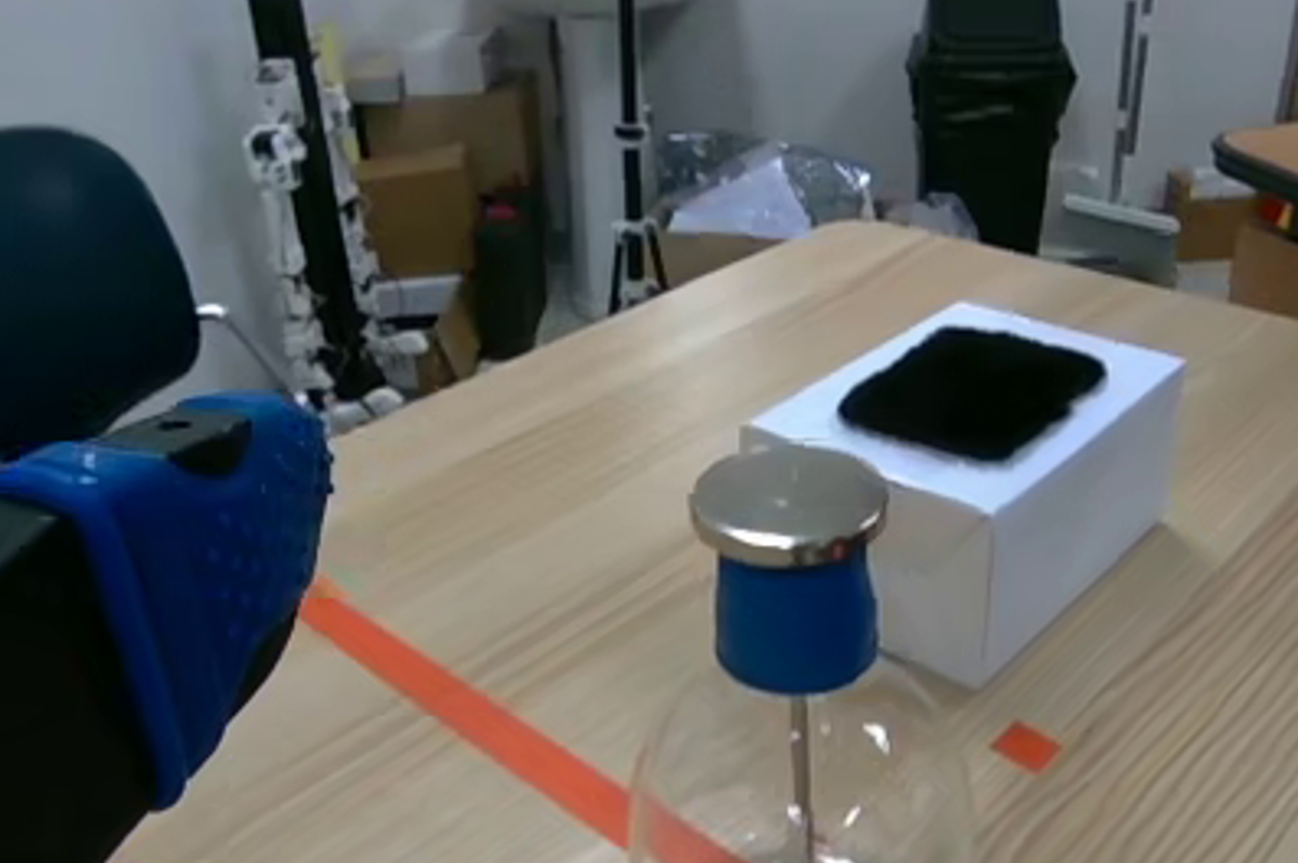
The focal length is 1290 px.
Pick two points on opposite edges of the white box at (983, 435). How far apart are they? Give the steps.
Physical size ≈ 12.7 cm
Edge pixels: (911, 331), (1088, 586)
Size in pixels = √((1088 - 911)² + (586 - 331)²) = 310 px
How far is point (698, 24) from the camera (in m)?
2.700
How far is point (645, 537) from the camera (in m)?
0.579
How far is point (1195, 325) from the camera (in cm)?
76.5
